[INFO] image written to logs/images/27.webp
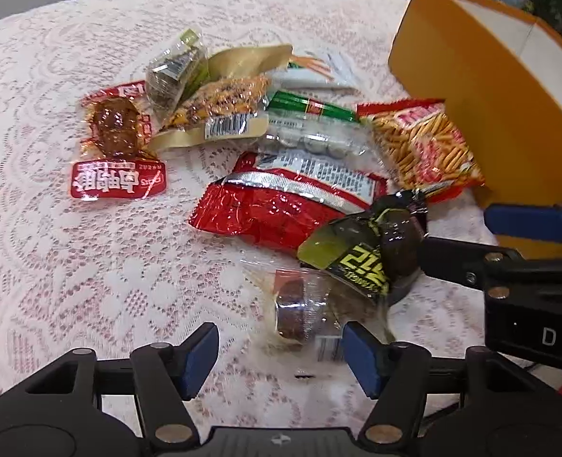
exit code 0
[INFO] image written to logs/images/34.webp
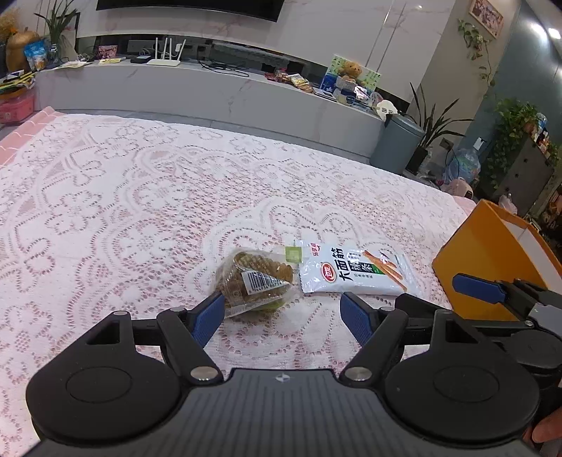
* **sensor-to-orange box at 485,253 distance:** 23.1 cm.
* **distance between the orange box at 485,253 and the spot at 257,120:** 151.9 cm.
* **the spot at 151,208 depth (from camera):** 24.4 cm.
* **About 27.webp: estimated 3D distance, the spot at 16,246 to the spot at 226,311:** 15.7 cm.
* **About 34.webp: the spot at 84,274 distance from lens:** 16.6 cm.
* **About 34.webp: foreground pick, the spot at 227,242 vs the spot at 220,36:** The spot at 227,242.
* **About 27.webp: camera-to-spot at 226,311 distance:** 20.1 cm.
